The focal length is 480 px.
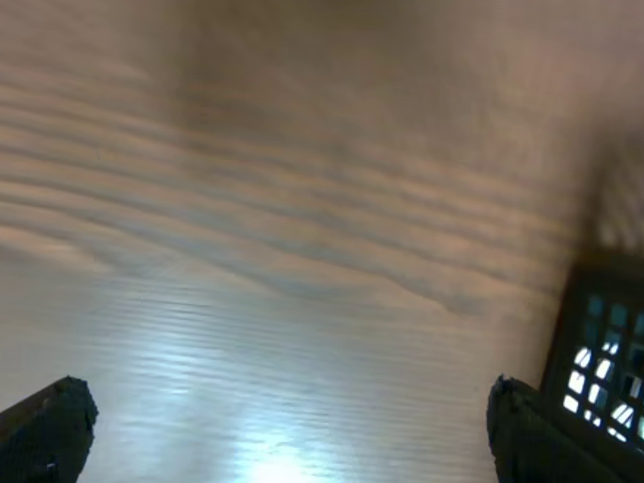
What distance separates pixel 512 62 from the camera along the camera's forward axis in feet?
0.769

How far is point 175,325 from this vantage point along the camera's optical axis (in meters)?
0.224

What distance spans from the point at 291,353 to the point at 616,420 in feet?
0.455

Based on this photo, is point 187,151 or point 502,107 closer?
point 187,151

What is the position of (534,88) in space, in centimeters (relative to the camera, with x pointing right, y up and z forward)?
(10.3, 7.4, 23.8)

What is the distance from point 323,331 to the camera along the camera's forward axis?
237 mm

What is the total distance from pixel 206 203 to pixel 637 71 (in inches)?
8.73

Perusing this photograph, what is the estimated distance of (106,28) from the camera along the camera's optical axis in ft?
0.663

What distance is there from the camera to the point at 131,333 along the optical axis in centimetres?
22.1

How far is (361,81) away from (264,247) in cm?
9.0

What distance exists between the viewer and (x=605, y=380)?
21.1cm

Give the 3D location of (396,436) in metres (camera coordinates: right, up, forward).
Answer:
(0.038, -0.101, 0.250)

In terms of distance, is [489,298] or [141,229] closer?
[141,229]

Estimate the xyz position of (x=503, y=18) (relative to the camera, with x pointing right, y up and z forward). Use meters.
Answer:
(0.086, 0.106, 0.231)

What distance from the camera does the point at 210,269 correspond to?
0.733ft

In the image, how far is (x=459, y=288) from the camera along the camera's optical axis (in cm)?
24.5

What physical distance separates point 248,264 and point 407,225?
0.079m

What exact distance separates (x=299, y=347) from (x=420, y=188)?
0.097m

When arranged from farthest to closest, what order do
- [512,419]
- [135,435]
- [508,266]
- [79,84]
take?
1. [508,266]
2. [135,435]
3. [79,84]
4. [512,419]

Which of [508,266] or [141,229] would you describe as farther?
[508,266]

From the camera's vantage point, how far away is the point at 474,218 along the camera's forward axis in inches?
9.51

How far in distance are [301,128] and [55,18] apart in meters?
0.119

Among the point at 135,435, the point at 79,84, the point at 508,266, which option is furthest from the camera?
the point at 508,266
